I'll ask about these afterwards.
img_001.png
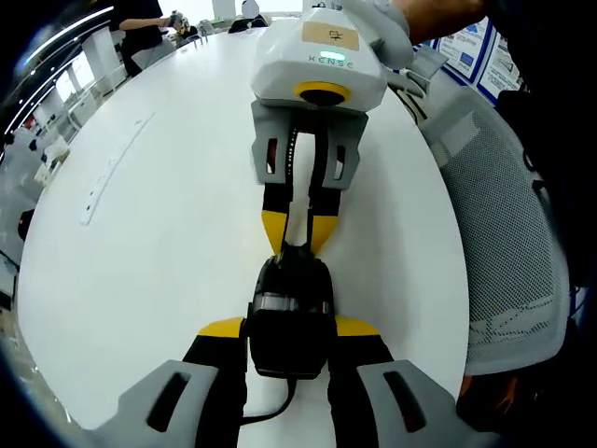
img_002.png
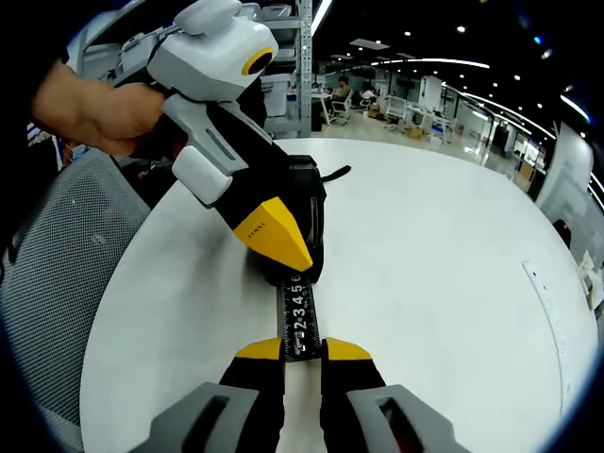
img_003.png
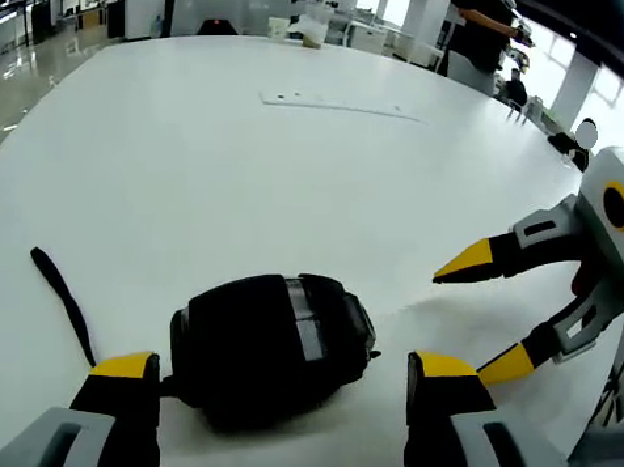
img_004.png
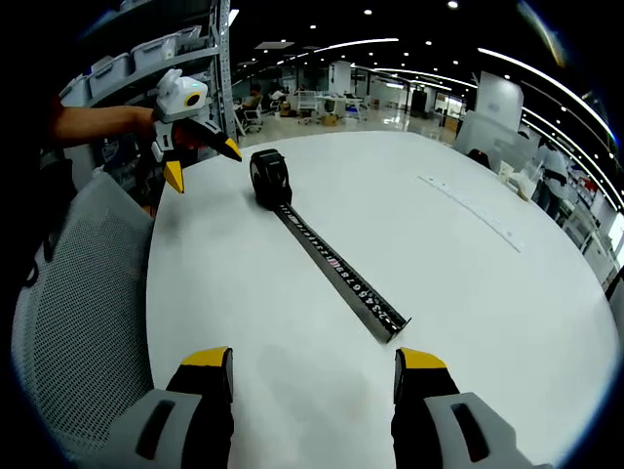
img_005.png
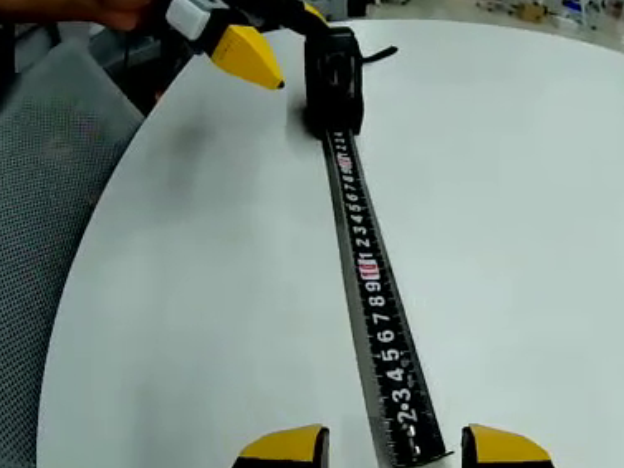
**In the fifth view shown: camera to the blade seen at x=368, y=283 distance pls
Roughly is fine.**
18 centimetres

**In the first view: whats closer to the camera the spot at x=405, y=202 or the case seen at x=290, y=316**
the case seen at x=290, y=316

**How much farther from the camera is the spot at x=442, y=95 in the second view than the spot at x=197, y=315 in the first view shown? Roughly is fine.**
305 centimetres

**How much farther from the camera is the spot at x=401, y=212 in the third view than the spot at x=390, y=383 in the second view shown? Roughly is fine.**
18 centimetres

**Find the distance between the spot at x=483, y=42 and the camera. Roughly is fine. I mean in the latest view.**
46 centimetres

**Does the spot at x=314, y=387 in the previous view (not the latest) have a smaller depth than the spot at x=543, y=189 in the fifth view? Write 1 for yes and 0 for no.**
1

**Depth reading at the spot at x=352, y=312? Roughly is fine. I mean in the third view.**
10 centimetres

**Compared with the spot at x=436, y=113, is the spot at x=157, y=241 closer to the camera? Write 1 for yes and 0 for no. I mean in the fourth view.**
1

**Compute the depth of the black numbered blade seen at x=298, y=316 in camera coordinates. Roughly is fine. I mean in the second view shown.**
12 centimetres

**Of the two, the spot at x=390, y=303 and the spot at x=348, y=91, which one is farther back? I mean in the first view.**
the spot at x=390, y=303

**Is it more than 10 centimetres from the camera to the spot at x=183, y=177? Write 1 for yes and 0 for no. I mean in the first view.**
1

